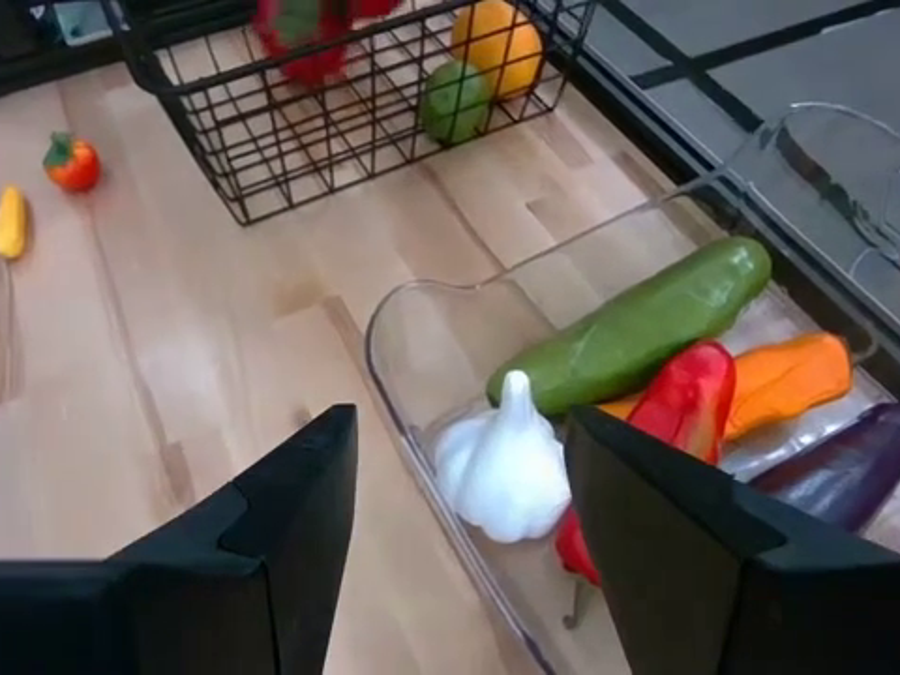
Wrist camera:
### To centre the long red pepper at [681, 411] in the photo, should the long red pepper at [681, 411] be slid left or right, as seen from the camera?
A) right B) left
B

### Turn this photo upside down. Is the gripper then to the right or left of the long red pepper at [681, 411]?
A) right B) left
A

